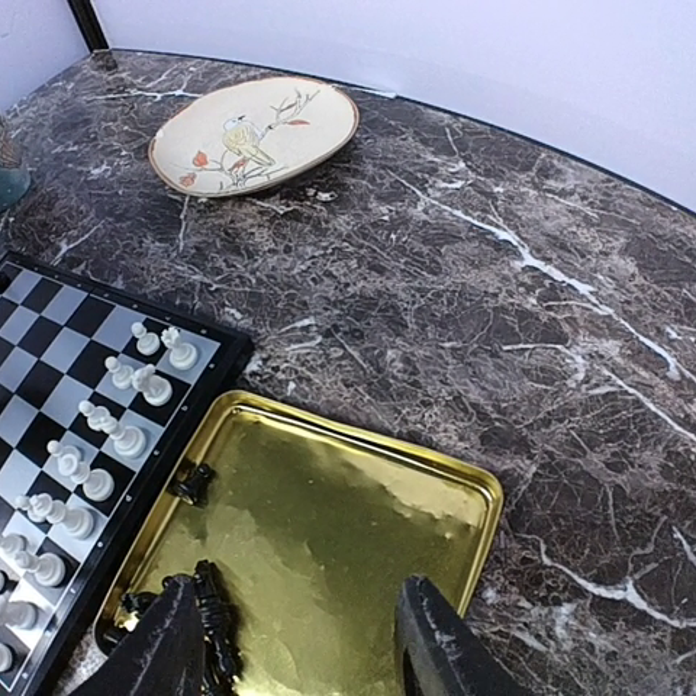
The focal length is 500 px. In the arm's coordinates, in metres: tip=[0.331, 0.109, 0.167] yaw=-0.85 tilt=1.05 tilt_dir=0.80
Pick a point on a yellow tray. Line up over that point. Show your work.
Yellow tray: at (325, 511)
Going straight down, the gripper lands at: (345, 626)
Offset right in the picture ≈ -0.008 m
Offset up in the picture ≈ 0.063 m
Picture right, in the arm's axes = (cos(yaw), sin(yaw)) = (cos(-0.85), sin(-0.85)) = (0.660, -0.751)
Picture up, in the arm's axes = (-sin(yaw), cos(yaw)) = (0.751, 0.660)
Move = offset right * picture right + offset up * picture up = -0.008 * (0.660, -0.751) + 0.063 * (0.751, 0.660) = (0.042, 0.048) m
New position = tip + move = (0.331, 0.109) + (0.042, 0.048) = (0.373, 0.157) m
Length of the move = sqrt(0.042^2 + 0.048^2) = 0.064 m
Lined up before the move (within 0.02 m)? 0.064 >= 0.02, so no
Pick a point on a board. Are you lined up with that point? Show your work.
Board: at (38, 340)
Going straight down, the gripper lands at: (345, 626)
Offset right in the picture ≈ -0.219 m
Offset up in the picture ≈ 0.188 m
Picture right, in the arm's axes = (cos(yaw), sin(yaw)) = (cos(-0.85), sin(-0.85)) = (0.660, -0.751)
Picture up, in the arm's axes = (-sin(yaw), cos(yaw)) = (0.751, 0.660)
Move = offset right * picture right + offset up * picture up = -0.219 * (0.660, -0.751) + 0.188 * (0.751, 0.660) = (-0.003, 0.289) m
New position = tip + move = (0.331, 0.109) + (-0.003, 0.289) = (0.328, 0.398) m
Length of the move = sqrt((-0.003)^2 + 0.289^2) = 0.289 m
Lined up (within 0.02 m)? 0.289 >= 0.02, so no
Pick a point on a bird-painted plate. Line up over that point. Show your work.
Bird-painted plate: at (247, 137)
Going straight down, the gripper lands at: (345, 626)
Offset right in the picture ≈ -0.068 m
Offset up in the picture ≈ 0.409 m
Picture right, in the arm's axes = (cos(yaw), sin(yaw)) = (cos(-0.85), sin(-0.85)) = (0.660, -0.751)
Picture up, in the arm's axes = (-sin(yaw), cos(yaw)) = (0.751, 0.660)
Move = offset right * picture right + offset up * picture up = -0.068 * (0.660, -0.751) + 0.409 * (0.751, 0.660) = (0.262, 0.321) m
New position = tip + move = (0.331, 0.109) + (0.262, 0.321) = (0.593, 0.430) m
Length of the move = sqrt(0.262^2 + 0.321^2) = 0.414 m
Lined up before the move (within 0.02 m)? 0.414 >= 0.02, so no
